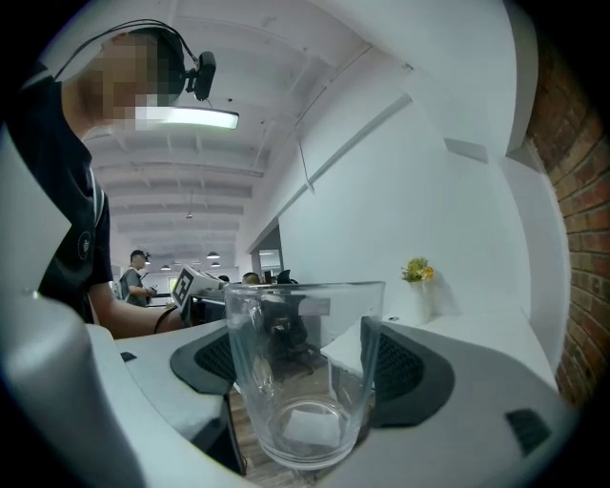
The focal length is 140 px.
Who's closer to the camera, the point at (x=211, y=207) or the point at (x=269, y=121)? The point at (x=269, y=121).
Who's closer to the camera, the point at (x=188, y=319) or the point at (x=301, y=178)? The point at (x=188, y=319).
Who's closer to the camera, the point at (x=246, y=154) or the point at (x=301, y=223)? The point at (x=301, y=223).
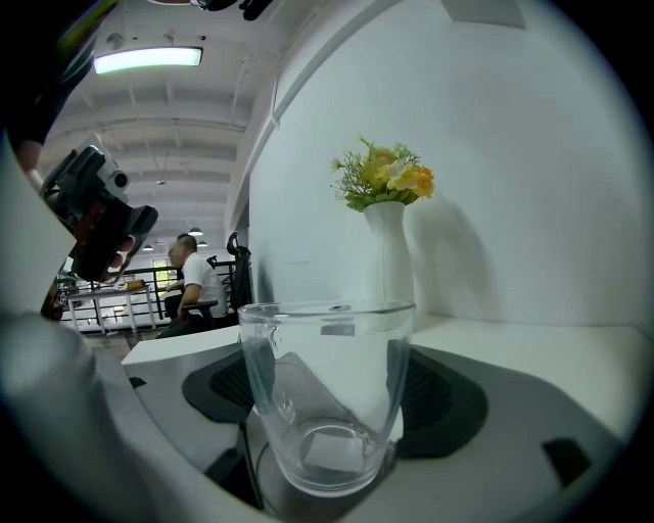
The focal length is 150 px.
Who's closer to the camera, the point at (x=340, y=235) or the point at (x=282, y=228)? The point at (x=340, y=235).
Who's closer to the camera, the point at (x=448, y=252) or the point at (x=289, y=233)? The point at (x=448, y=252).
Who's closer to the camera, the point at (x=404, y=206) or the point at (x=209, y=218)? The point at (x=404, y=206).
